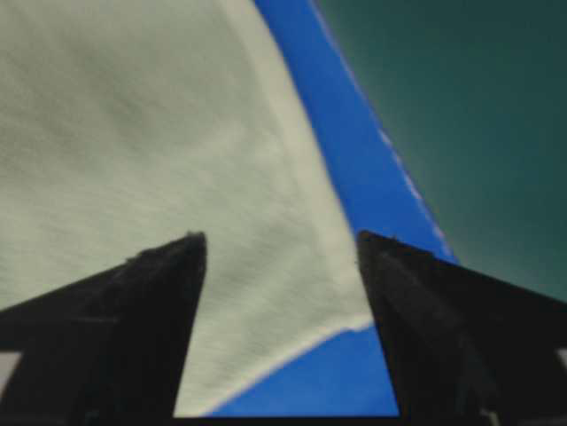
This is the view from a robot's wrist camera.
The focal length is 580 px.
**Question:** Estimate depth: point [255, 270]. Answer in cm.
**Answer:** Close to 31.9 cm.

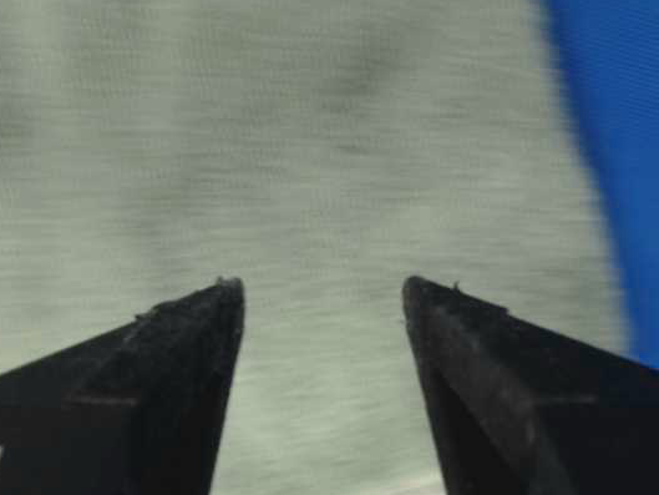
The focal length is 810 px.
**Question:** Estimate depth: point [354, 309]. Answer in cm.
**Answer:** Close to 23.6 cm.

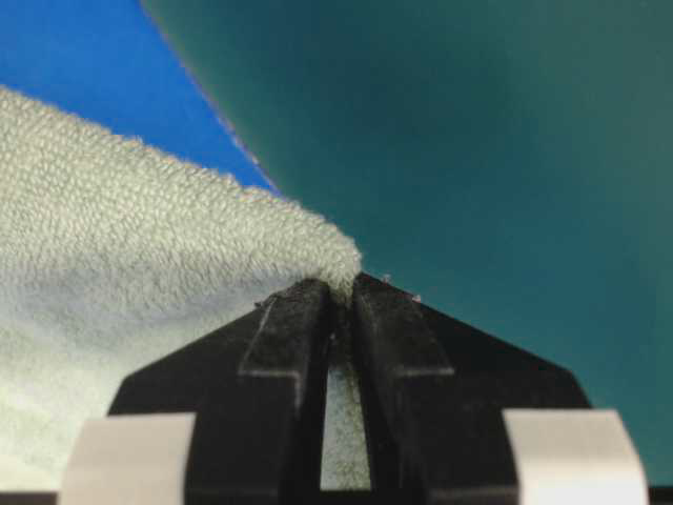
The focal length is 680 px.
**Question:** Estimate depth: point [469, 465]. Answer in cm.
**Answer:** Close to 7.4 cm.

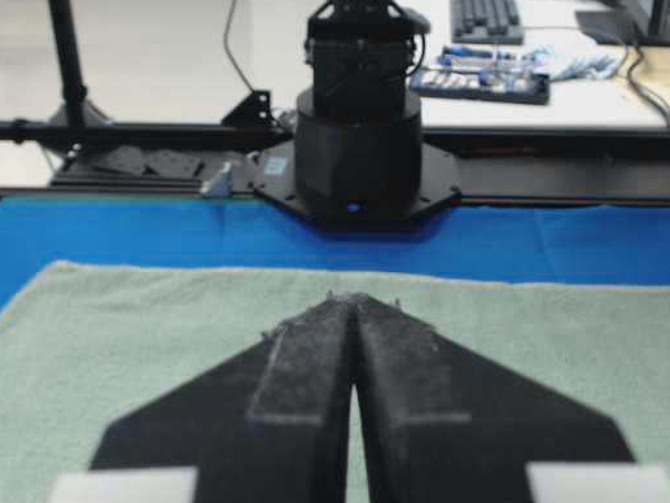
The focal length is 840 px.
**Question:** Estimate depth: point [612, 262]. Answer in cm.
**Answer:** Close to 62.7 cm.

